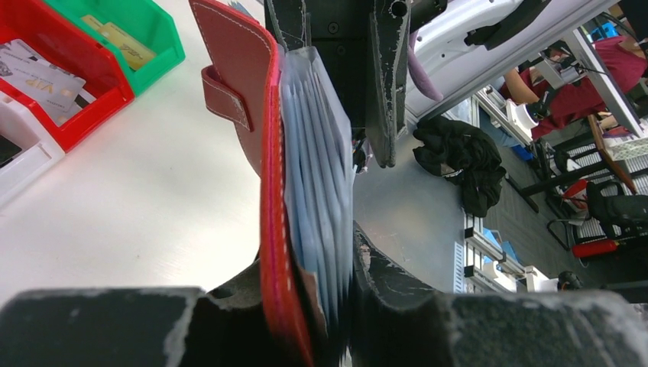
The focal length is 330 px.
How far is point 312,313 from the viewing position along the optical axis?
0.254 feet

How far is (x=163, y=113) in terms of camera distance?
1.658ft

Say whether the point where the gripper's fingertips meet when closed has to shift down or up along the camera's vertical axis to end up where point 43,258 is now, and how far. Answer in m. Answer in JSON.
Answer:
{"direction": "down", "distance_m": 0.063}

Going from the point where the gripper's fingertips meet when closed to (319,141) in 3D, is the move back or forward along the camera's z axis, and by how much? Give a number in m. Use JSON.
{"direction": "back", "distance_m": 0.064}

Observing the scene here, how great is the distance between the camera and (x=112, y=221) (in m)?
0.41

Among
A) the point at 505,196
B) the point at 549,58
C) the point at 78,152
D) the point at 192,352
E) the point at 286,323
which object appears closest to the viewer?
the point at 192,352

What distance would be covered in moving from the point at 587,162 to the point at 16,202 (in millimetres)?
5049

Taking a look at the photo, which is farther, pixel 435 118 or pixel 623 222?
pixel 623 222

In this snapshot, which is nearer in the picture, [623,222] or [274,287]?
[274,287]

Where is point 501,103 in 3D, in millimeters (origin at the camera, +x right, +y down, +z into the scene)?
(775, -364, 1477)

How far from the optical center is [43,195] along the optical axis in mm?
379

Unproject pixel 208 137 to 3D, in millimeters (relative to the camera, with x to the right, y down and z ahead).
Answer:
(-196, -77, 536)

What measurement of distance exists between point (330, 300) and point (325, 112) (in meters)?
0.05

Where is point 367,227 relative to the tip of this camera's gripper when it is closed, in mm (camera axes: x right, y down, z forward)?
(78, 69, 522)

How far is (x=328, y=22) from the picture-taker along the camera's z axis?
0.18m

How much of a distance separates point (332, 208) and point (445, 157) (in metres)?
0.85

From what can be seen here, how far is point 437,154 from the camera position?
0.87 metres

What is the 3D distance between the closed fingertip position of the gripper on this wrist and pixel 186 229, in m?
0.37

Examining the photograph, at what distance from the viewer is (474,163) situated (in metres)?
0.92

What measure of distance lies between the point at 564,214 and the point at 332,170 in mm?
4959

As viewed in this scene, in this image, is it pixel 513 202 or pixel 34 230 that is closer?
pixel 34 230

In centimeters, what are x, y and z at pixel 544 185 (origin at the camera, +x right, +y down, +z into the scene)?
(239.8, 1.1, 365.6)

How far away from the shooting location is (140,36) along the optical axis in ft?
1.69

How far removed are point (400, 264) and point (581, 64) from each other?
757mm

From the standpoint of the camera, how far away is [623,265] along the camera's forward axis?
365.7cm

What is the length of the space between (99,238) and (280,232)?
16.58 inches

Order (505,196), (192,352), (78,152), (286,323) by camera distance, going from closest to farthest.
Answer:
(192,352) < (286,323) < (78,152) < (505,196)
